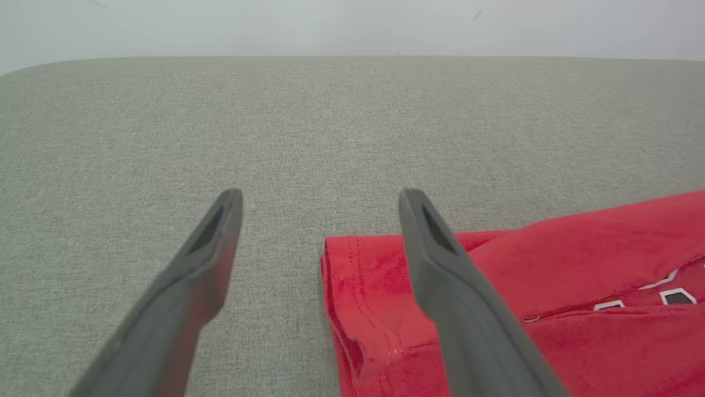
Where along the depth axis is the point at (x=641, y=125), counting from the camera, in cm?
It's about 37.7 cm away.

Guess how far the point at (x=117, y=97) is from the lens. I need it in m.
I'd say 0.333 m.

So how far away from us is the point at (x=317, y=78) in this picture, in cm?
About 38.7 cm.

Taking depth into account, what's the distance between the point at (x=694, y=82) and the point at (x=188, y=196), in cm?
Just about 58.3 cm.

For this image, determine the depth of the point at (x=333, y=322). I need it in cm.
The depth is 20.8 cm.

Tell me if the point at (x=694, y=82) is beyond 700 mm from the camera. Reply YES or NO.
NO

